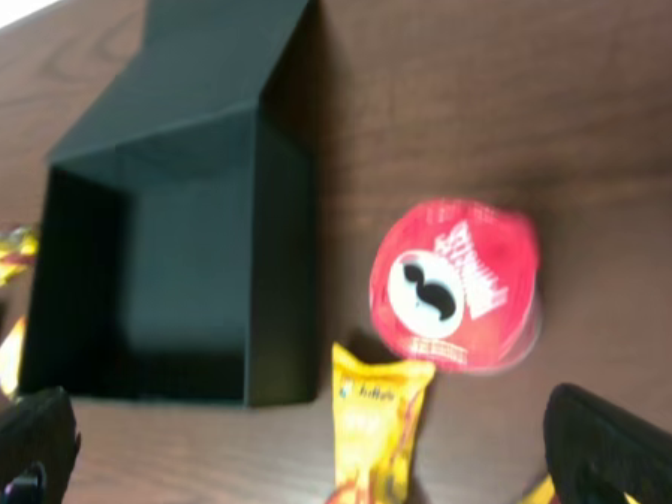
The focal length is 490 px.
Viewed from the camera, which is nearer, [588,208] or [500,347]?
[500,347]

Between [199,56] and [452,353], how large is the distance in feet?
1.038

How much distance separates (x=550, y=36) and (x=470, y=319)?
218 millimetres

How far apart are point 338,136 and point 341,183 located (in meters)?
0.037

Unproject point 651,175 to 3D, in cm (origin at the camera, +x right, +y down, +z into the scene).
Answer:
(17.2, -4.2, 27.5)

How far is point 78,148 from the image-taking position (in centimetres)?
35.2

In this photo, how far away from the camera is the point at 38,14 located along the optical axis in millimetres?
560

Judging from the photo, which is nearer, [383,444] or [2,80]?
[383,444]

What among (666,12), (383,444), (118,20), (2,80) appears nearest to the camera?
(383,444)

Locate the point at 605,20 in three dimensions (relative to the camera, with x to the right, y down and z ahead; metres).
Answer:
(0.164, -0.142, 0.304)

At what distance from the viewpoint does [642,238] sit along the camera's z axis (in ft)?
0.889

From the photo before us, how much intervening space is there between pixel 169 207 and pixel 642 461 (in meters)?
0.388

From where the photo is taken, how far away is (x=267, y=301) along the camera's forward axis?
10.89 inches

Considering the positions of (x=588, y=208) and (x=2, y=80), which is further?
(x=2, y=80)

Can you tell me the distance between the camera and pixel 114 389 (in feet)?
1.178

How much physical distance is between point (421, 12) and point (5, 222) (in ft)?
1.502

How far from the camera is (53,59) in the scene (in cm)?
52.4

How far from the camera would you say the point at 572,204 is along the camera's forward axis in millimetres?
288

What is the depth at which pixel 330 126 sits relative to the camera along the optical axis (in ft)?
1.191

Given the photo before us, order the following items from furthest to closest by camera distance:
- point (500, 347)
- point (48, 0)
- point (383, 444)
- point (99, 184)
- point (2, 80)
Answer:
point (48, 0), point (2, 80), point (99, 184), point (383, 444), point (500, 347)

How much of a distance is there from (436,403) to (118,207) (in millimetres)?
315

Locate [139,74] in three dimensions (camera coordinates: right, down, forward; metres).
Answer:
(-0.173, -0.157, 0.413)

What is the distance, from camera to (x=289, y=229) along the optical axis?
0.312m
